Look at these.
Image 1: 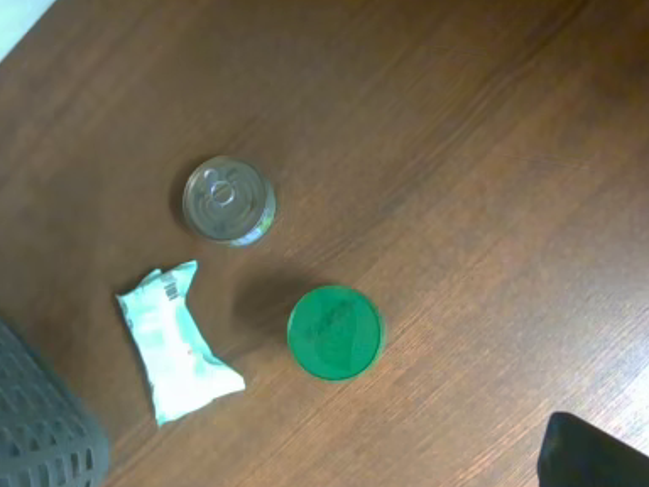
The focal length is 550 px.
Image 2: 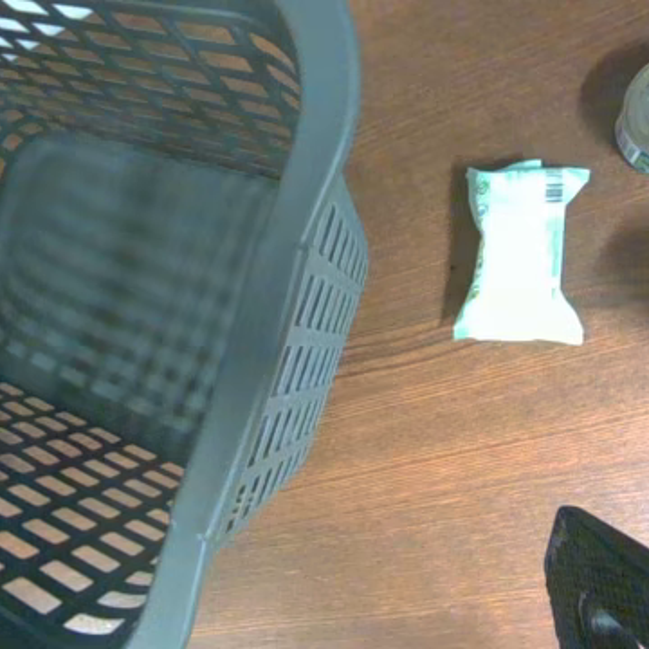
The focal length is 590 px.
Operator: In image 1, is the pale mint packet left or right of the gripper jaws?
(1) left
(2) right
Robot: (1) left
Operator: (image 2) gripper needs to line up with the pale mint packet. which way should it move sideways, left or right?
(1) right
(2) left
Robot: (1) right
